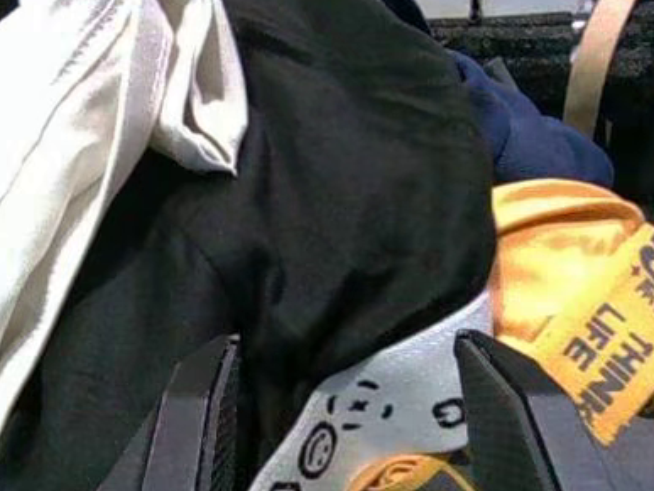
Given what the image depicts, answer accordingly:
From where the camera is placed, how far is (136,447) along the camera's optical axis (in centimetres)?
8.0

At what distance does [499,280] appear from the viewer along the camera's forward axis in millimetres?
207

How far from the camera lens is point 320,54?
0.671 feet

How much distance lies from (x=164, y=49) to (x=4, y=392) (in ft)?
0.310

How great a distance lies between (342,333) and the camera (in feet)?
0.566

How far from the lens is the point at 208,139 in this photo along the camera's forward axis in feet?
0.577

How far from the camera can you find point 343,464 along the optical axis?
0.611 feet

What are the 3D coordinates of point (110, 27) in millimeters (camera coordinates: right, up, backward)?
(-55, 55, -170)

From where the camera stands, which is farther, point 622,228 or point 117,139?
point 622,228

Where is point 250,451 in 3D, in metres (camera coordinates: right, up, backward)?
(-0.019, -0.053, -0.172)

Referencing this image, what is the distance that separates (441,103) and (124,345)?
0.109 metres

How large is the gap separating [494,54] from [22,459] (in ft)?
1.025

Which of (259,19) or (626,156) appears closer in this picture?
(259,19)

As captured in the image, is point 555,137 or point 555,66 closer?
point 555,137

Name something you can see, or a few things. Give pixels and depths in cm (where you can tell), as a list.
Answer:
- white garment [24,240]: 15.7 cm
- grey printed band [379,410]

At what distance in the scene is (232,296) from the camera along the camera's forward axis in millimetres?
165

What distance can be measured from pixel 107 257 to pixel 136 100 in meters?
0.040

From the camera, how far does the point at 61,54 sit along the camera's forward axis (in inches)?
6.69
